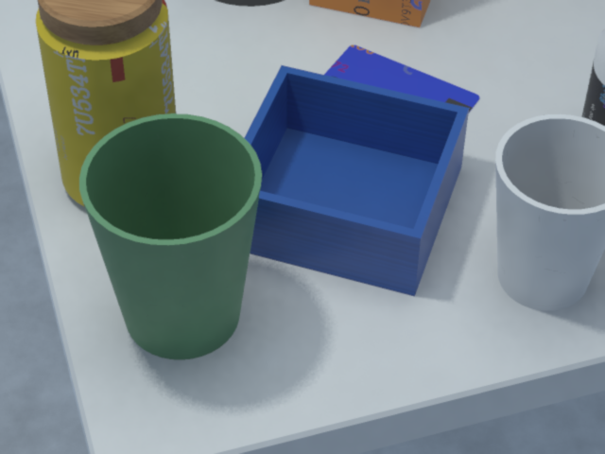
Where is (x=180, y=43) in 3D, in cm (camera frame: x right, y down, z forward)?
(-7.3, -10.8, 86.2)

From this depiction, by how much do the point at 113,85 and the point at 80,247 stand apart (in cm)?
10.1

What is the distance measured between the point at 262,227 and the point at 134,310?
0.09m

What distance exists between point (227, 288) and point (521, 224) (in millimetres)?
141

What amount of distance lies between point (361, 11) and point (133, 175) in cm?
24.3

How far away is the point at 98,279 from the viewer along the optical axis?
2.430 ft

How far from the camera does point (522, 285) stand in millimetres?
718

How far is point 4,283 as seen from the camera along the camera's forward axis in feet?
5.12

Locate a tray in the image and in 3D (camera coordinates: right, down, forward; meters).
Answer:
(355,174), at (0.029, -0.028, 0.787)

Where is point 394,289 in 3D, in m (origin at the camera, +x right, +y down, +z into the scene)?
(0.047, 0.032, 0.736)

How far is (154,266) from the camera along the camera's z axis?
2.099ft

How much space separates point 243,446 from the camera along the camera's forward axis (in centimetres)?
67.4

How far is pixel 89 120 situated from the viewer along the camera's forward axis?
714 millimetres

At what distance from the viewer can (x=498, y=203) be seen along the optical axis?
0.70 meters

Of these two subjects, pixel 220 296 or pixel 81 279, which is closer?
pixel 220 296

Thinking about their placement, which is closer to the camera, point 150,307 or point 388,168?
point 150,307

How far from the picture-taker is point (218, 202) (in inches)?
27.69

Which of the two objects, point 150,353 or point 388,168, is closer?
point 150,353
